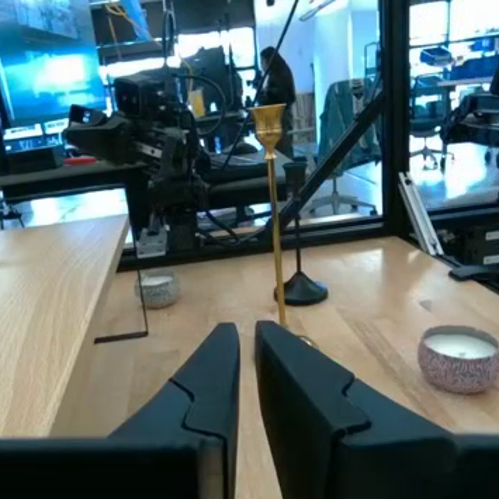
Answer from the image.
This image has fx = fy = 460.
<question>On the horizontal interval spanning the centers of the gold cup and the white candle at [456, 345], which end, right or left, is the gold cup at?</question>
<answer>left</answer>
<question>To crop the white candle out of this picture while leaving the gold cup in, which edge, left or right, should the crop come from?</question>
<answer>right</answer>
